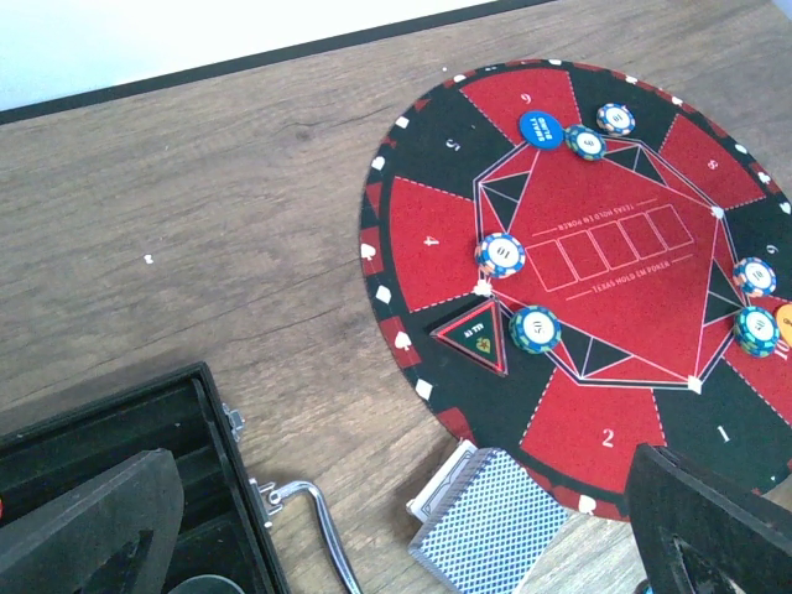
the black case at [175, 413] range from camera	32.4 cm
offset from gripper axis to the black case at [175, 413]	15.3 cm left, then 13.3 cm down
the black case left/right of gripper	left
